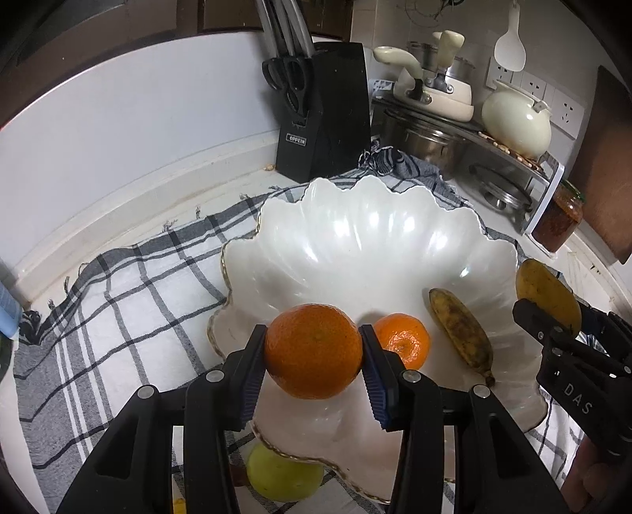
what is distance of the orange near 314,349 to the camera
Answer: From the viewpoint of this photo, the orange near 314,349 is 92 mm away.
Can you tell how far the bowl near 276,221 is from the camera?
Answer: The depth of the bowl near 276,221 is 208 mm.
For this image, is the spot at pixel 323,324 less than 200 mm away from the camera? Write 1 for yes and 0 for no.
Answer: 1
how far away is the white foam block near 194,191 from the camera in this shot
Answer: This photo doesn't show any white foam block.
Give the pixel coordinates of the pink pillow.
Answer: No pink pillow in view, so I can't say.
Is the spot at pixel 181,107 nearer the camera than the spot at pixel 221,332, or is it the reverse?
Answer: Of the spot at pixel 221,332 and the spot at pixel 181,107, the one nearer the lens is the spot at pixel 221,332.
